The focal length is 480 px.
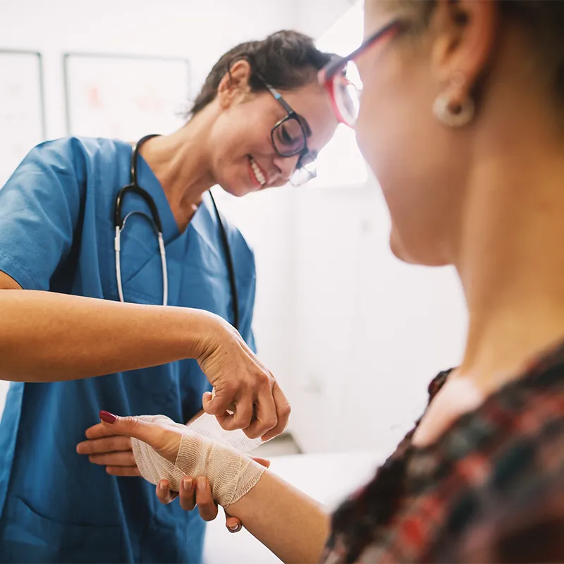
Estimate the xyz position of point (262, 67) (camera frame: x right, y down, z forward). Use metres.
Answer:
(-0.04, -0.45, 1.01)

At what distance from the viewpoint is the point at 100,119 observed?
246cm

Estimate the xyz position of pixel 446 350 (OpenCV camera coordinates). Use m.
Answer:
(0.45, 0.19, 1.33)

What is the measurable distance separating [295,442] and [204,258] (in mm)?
2174

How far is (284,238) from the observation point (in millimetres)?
2834

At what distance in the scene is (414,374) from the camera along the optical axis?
152 centimetres

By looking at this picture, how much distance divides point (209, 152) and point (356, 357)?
1237 millimetres

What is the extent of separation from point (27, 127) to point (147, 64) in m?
0.67

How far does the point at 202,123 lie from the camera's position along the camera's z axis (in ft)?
3.46

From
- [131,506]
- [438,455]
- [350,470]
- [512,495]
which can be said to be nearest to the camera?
[512,495]

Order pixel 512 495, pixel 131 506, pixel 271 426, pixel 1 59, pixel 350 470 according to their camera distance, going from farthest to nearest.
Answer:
pixel 1 59 > pixel 350 470 > pixel 131 506 > pixel 271 426 > pixel 512 495

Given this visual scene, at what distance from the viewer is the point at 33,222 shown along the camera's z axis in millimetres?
750

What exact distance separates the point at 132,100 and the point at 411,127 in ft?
7.97

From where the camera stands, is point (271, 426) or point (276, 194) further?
point (276, 194)

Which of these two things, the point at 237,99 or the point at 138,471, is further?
the point at 237,99

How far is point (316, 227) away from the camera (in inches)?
98.1

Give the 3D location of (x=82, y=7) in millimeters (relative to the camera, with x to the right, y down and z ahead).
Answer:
(-986, -1359, 2393)

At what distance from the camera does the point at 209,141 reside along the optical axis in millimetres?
1041

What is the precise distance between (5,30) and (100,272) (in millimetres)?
2083

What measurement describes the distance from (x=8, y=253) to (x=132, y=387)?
0.36 m

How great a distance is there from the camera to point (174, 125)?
101 inches

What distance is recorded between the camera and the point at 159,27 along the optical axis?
98.0 inches

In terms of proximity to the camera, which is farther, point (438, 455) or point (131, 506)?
point (131, 506)
